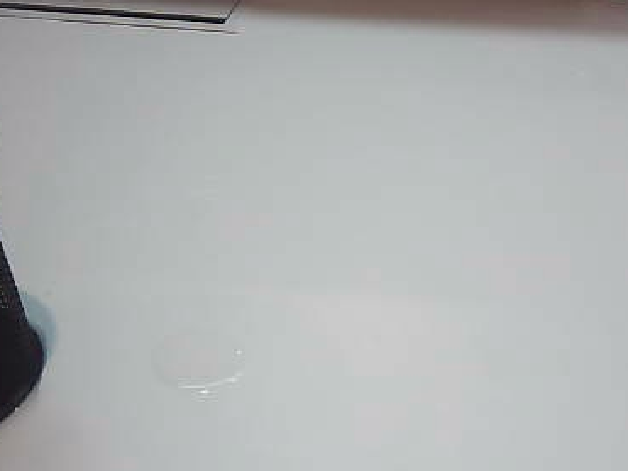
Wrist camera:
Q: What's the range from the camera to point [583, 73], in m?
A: 0.574 meters
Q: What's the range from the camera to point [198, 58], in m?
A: 0.582 meters
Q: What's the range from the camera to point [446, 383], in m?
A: 0.296 meters
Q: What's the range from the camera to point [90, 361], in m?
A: 0.306 meters
